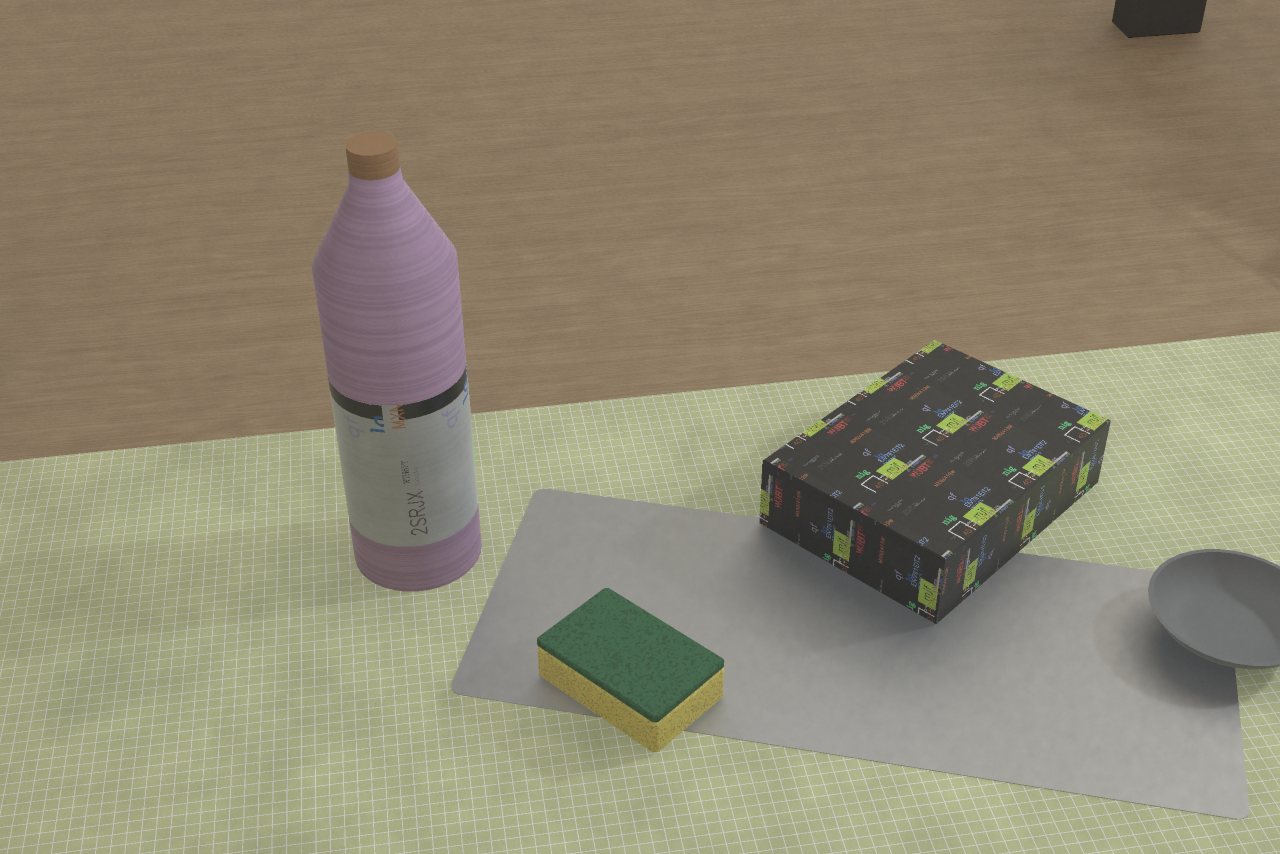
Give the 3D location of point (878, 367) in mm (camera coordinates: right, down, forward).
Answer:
(404, -101, 2745)

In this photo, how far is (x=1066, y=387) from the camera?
1.276 m

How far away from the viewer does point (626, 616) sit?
1022 millimetres

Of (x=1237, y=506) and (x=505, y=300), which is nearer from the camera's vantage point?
(x=1237, y=506)

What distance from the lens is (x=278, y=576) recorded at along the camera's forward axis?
1104 millimetres

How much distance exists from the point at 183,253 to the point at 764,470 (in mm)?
2196

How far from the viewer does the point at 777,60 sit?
12.287ft

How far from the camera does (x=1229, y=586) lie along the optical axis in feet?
3.540

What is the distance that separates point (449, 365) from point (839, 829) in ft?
1.193

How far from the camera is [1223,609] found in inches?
41.96

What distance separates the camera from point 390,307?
956mm

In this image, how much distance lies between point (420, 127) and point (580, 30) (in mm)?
609

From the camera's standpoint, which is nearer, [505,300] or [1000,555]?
[1000,555]

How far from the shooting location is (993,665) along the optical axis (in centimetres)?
103.2

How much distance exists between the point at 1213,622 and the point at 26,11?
368.6 cm

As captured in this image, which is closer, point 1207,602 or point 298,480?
point 1207,602

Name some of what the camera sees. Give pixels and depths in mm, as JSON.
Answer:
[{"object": "bowl", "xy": [1221, 606], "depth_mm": 1068}, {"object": "bottle", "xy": [398, 377], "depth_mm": 987}]

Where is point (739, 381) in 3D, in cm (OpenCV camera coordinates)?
(16.7, -7.6, 271.5)
